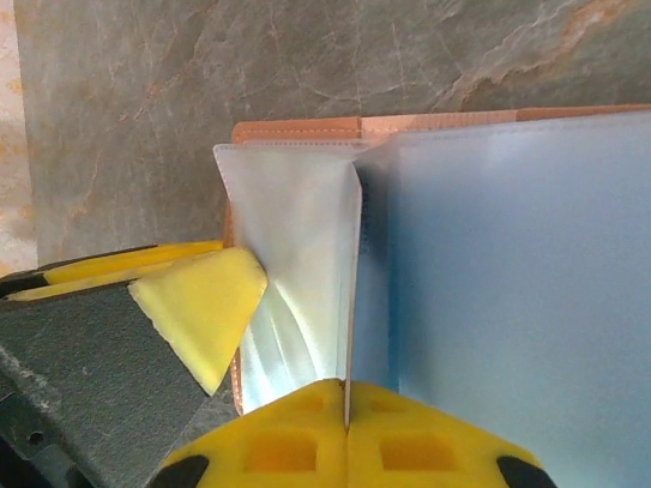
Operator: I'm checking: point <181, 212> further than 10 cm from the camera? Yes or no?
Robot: Yes
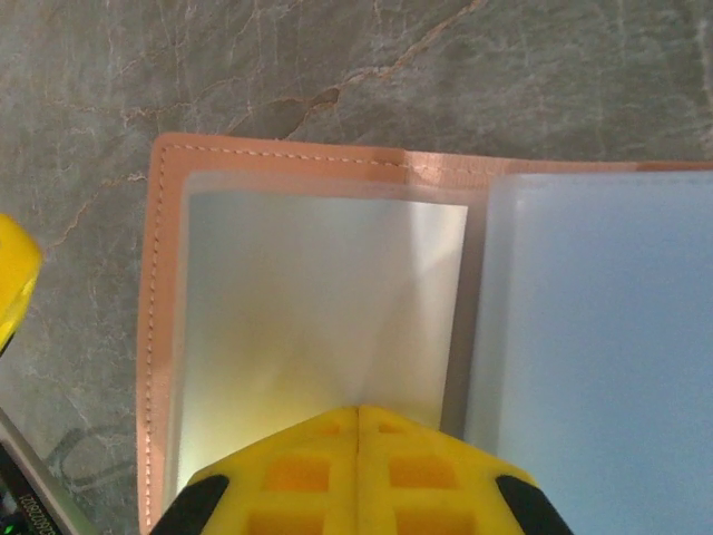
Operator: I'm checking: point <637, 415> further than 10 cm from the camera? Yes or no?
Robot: No
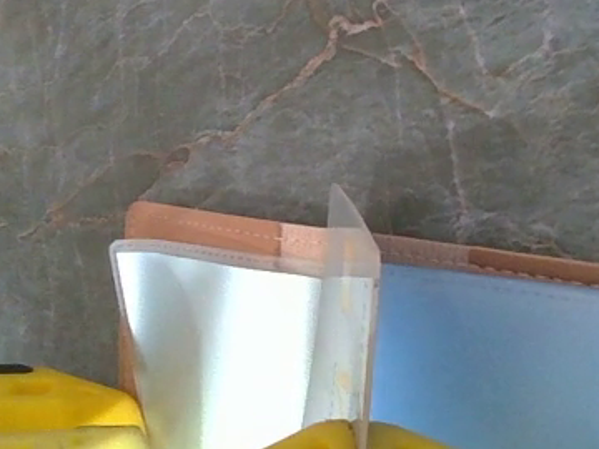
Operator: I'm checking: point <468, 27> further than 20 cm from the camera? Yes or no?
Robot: No
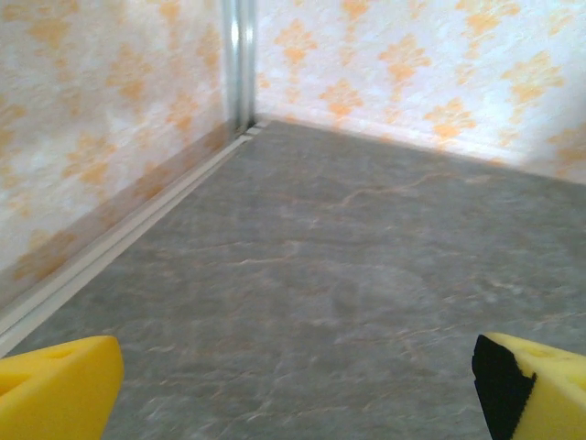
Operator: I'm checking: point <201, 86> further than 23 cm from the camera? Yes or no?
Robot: Yes
